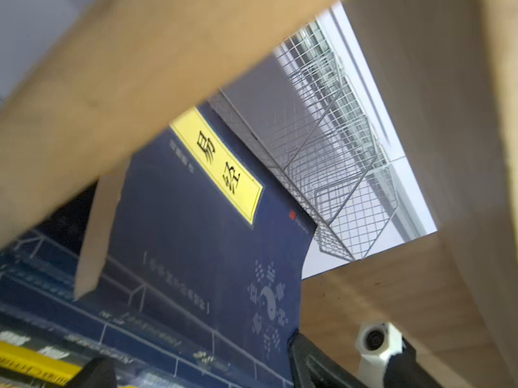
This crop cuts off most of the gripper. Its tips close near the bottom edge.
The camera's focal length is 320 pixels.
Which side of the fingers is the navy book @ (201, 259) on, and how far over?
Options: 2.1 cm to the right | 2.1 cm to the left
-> 2.1 cm to the left
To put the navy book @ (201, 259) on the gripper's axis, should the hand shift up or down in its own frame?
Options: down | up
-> down
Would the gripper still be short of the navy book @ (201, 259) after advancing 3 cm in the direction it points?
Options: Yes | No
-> Yes
